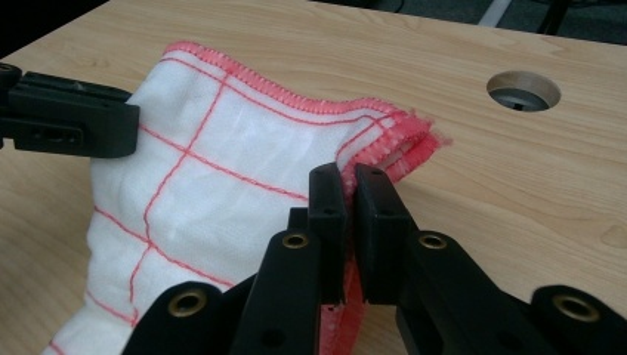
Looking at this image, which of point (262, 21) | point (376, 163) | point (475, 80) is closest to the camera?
point (376, 163)

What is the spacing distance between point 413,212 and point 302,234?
0.135m

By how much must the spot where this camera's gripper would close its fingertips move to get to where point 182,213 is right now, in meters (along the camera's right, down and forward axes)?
(-0.056, 0.007, 0.004)

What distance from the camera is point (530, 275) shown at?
0.531 feet

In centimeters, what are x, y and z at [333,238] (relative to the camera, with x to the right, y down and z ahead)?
(0.5, 1.4, 7.5)

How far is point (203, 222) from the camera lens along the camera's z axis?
0.114 m

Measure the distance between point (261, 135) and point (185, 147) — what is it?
30 mm

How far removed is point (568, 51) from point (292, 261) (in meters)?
0.323

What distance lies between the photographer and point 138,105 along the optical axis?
119 mm

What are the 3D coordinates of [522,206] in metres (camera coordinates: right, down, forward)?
(0.122, 0.017, 0.186)

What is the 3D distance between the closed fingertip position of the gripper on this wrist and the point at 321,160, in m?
0.014

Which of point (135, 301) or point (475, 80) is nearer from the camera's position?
point (135, 301)

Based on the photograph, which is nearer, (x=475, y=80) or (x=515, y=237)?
(x=515, y=237)

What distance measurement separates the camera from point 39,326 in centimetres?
17.9

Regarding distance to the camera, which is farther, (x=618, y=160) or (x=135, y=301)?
(x=618, y=160)

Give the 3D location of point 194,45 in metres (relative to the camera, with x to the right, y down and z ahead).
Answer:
(-0.050, -0.056, 0.135)

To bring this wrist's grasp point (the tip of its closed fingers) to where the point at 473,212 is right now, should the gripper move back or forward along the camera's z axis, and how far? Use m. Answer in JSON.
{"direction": "forward", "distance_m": 0.075}

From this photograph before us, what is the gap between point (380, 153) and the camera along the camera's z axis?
0.322 ft

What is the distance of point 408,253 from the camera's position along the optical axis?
69 millimetres

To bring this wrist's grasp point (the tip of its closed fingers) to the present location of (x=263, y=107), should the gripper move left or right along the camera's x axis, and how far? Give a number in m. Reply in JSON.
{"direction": "left", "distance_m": 0.028}

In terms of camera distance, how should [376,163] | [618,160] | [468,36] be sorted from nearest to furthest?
1. [376,163]
2. [618,160]
3. [468,36]

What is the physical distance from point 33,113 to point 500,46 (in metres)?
0.329

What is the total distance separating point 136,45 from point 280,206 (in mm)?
372

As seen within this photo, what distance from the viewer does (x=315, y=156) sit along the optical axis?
114mm

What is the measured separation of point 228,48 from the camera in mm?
344

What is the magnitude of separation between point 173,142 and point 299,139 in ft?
0.164

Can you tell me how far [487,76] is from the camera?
0.855ft
